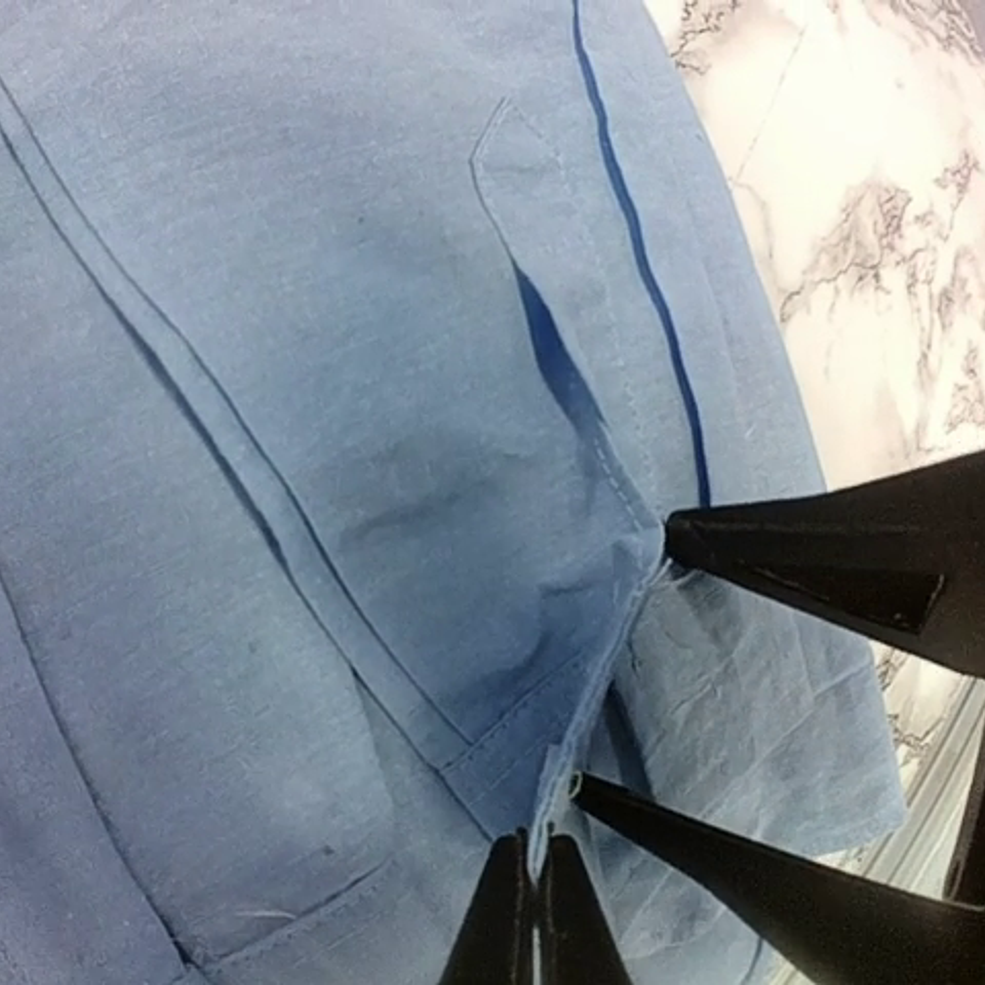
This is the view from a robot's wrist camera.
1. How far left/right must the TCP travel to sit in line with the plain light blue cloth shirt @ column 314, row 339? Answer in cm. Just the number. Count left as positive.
3.4
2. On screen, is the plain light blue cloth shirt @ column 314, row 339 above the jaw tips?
yes
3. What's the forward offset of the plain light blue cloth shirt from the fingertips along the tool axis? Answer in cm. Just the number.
4.0
